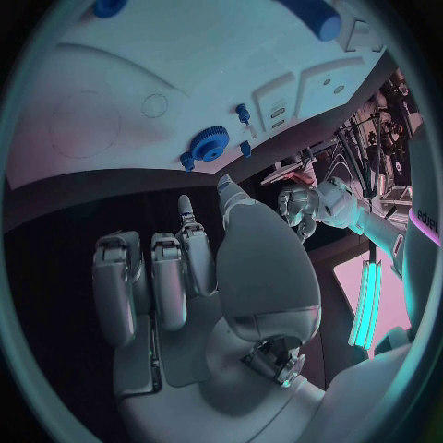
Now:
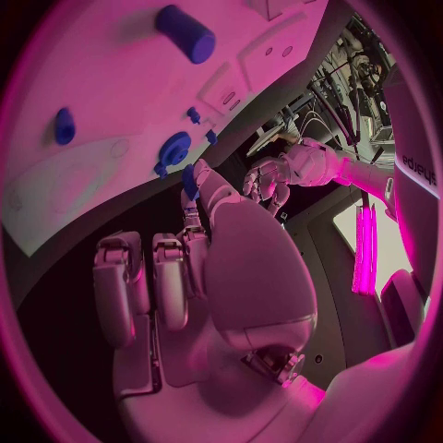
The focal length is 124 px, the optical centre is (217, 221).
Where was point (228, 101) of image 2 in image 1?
[275, 116]
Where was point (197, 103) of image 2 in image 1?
[249, 102]
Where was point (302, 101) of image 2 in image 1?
[322, 147]
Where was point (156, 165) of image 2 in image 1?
[184, 154]
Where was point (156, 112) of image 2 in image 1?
[211, 84]
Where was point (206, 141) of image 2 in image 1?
[238, 151]
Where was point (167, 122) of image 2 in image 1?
[215, 106]
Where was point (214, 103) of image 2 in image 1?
[264, 111]
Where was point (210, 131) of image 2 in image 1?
[246, 142]
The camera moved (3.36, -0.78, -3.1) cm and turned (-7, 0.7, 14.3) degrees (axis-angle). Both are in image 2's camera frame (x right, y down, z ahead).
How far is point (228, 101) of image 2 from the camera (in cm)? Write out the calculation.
Match in image 1: (275, 116)
Lens distortion: too large to triangulate
Depth ~ 16.7 cm
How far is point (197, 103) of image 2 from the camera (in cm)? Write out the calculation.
Match in image 1: (249, 102)
Lens distortion: too large to triangulate
Depth ~ 13.9 cm
